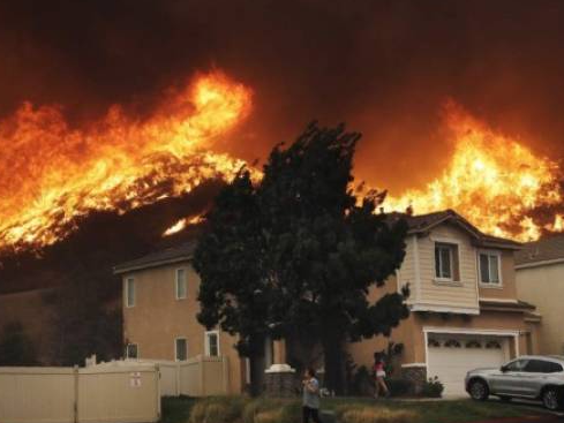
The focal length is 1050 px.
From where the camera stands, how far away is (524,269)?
54.7 metres

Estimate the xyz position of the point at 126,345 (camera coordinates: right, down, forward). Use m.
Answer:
(-7.56, 6.50, 51.12)

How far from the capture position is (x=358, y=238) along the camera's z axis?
3612cm

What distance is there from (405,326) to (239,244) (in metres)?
8.47

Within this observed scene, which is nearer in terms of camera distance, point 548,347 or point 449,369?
point 449,369

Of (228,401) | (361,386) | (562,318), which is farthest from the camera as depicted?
(562,318)

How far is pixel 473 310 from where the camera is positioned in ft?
141

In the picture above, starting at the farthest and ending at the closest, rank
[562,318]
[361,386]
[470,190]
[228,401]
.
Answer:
1. [470,190]
2. [562,318]
3. [361,386]
4. [228,401]

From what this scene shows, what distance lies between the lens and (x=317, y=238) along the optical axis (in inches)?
1369

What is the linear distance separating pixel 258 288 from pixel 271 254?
54.4 inches

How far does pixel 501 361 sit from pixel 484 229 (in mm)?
35052

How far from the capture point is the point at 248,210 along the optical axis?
123 ft

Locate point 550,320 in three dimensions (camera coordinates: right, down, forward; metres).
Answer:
(13.46, 5.49, 52.80)

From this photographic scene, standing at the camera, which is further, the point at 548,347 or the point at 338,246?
the point at 548,347

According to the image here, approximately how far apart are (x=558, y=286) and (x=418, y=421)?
25.8m

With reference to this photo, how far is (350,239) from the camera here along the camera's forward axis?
1375 inches

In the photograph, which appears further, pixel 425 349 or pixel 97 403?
pixel 425 349

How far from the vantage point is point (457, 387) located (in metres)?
42.4

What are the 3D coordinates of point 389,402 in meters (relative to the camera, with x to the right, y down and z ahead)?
(3.29, 5.87, 32.32)

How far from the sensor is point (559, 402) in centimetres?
3316

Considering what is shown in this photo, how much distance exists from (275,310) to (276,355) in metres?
7.24

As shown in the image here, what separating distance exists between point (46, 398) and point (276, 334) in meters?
8.20

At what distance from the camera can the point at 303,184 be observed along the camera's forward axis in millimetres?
36308
